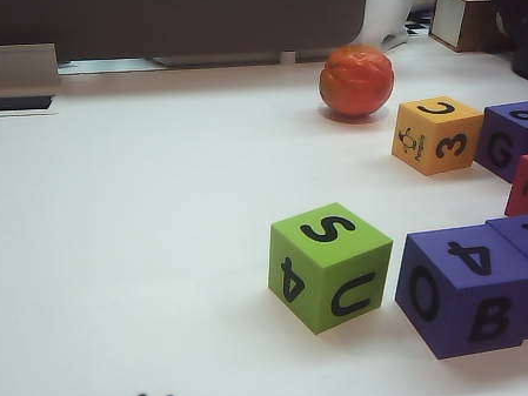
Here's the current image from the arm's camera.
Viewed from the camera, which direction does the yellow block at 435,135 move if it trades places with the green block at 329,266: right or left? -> left
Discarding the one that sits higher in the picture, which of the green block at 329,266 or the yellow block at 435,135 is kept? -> the green block
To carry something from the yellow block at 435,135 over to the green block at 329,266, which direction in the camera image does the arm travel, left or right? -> left
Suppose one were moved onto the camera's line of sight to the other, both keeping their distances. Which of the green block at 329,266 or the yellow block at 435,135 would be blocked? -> the yellow block
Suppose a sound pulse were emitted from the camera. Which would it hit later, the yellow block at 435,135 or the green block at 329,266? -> the yellow block
